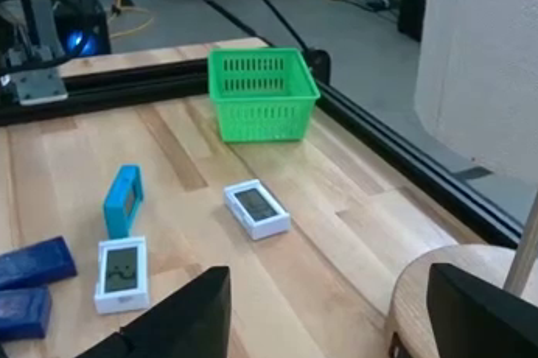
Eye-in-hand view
Someone directly behind the camera, looking where it looks, wants to face the dark display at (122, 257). Should they turn right or left? -> Left
Is the dark display lost if only the left half of the frame is kept? -> No
Suppose you tipped the photo onto its side so its top edge faced right. Which of the dark display or the blue charger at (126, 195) would sit nearer the right edge? -> The blue charger
